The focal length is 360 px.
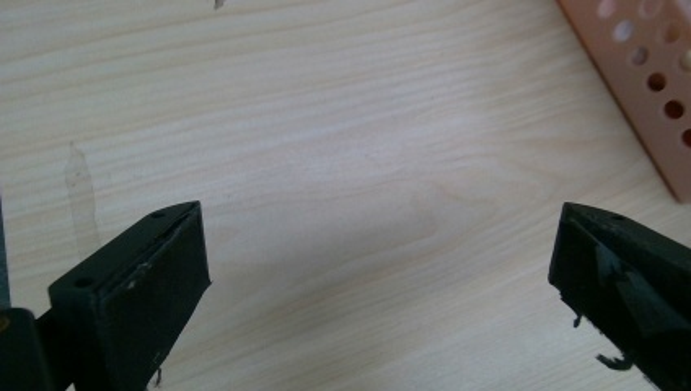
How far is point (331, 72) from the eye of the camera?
0.587ft

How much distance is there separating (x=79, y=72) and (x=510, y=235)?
0.716ft

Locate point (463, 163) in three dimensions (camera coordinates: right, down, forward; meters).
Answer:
(0.057, -0.016, 0.172)

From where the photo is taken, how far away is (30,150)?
15.5 cm

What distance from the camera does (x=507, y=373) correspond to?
0.486 ft

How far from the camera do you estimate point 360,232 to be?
0.521 feet

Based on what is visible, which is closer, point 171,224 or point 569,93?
point 171,224

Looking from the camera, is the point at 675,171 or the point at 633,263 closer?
the point at 633,263

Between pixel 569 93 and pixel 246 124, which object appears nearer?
pixel 246 124

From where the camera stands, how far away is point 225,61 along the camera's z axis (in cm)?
17.6

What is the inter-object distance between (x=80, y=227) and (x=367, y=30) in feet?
0.541

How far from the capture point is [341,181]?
16.4cm

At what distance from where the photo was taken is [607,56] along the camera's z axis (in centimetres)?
18.3

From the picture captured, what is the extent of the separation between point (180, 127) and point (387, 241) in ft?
0.358

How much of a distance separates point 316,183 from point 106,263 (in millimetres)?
106

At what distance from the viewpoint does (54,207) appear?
150 mm

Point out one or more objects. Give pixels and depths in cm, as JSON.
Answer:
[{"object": "basket", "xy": [644, 90], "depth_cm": 17.0}]

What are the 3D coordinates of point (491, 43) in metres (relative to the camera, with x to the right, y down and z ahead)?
(0.080, -0.084, 0.192)
